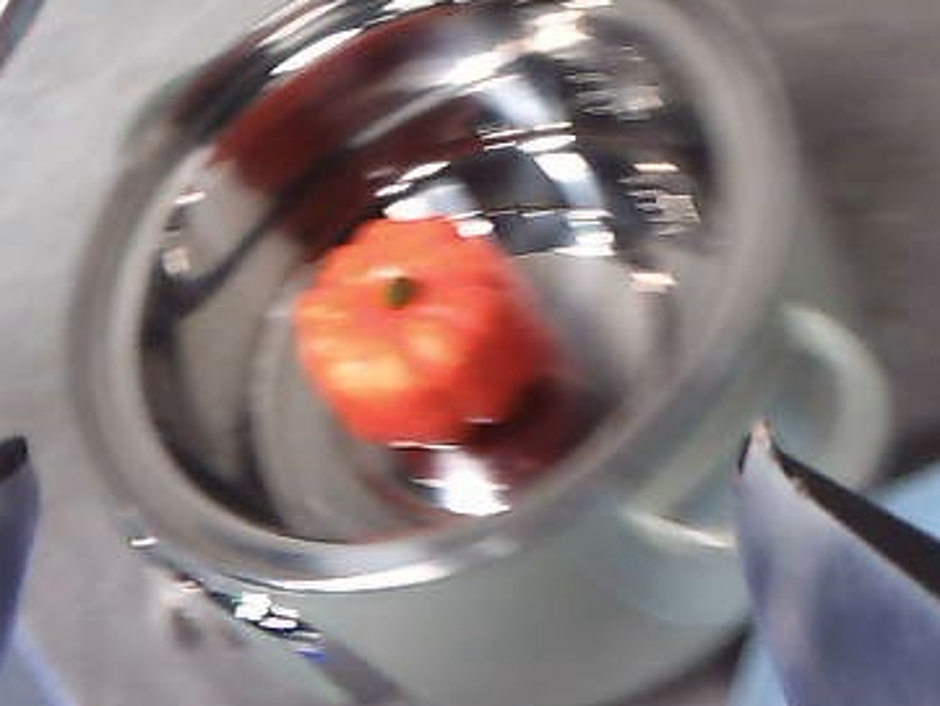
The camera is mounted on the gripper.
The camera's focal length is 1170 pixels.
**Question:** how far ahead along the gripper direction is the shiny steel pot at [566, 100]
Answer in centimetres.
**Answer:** 29.8 cm

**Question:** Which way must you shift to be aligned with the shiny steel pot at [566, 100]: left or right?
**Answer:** right

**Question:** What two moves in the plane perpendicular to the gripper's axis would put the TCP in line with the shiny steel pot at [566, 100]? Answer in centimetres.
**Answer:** right by 6.5 cm / down by 3.3 cm

